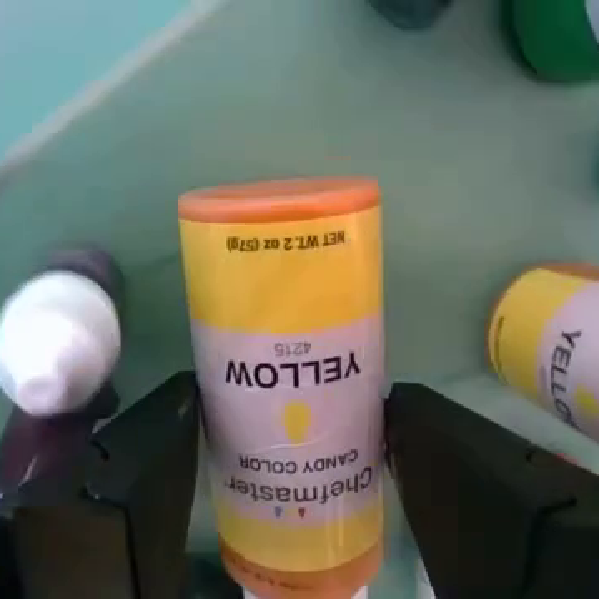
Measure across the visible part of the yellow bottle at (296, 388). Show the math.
Real size ~ 3.1 cm
Edge pixels: (201, 391), (381, 387)
Apparent size = sqrt((381 - 201)**2 + (391 - 387)**2) = 180 px
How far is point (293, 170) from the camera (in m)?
0.107
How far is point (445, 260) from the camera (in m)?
0.118
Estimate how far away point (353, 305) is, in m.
0.085
